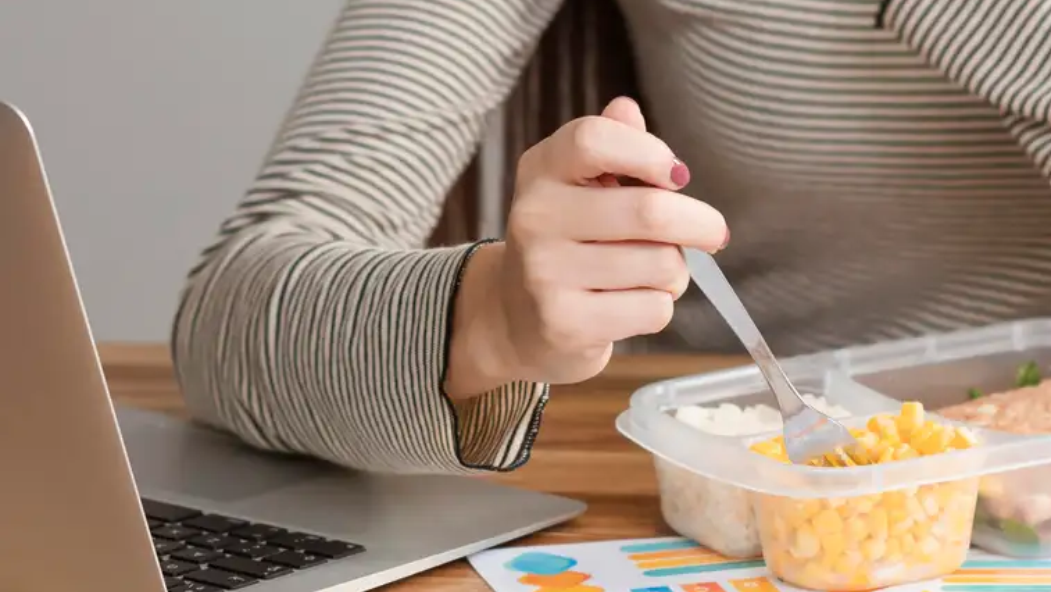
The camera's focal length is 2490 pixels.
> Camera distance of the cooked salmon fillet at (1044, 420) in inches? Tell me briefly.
35.2 inches or so.
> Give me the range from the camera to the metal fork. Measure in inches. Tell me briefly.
About 33.7 inches.
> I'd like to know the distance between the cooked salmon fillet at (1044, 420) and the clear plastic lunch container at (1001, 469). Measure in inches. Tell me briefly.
About 2.2 inches.
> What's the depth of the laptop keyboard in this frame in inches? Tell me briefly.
Somewhere near 33.8 inches.
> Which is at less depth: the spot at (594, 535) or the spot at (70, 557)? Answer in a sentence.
The spot at (70, 557) is closest.
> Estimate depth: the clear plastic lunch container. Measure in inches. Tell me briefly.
Somewhere near 33.2 inches.
